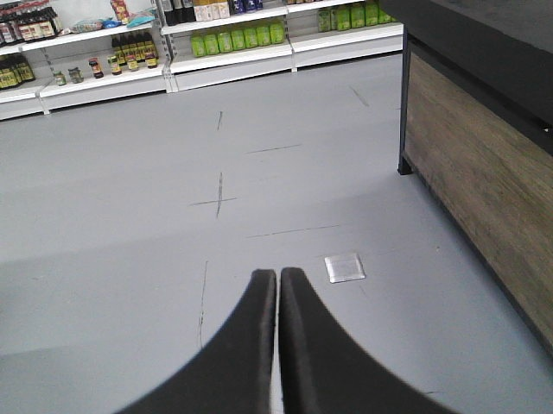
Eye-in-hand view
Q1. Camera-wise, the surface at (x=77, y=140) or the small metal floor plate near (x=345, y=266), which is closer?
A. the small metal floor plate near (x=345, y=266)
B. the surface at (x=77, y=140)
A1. A

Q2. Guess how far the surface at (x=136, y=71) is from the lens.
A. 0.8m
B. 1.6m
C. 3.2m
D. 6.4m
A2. C

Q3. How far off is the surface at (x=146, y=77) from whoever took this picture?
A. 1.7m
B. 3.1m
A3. B

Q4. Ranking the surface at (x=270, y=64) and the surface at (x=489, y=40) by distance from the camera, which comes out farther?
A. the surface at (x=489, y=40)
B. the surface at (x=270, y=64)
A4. B

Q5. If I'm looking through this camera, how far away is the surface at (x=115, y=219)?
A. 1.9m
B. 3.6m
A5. A

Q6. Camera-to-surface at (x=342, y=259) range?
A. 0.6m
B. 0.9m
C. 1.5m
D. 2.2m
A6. C

